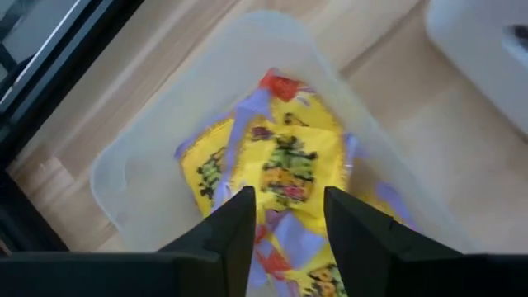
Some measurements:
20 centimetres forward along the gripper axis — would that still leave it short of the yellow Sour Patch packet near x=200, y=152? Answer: No.
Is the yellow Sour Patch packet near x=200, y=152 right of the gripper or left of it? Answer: I'd say left.
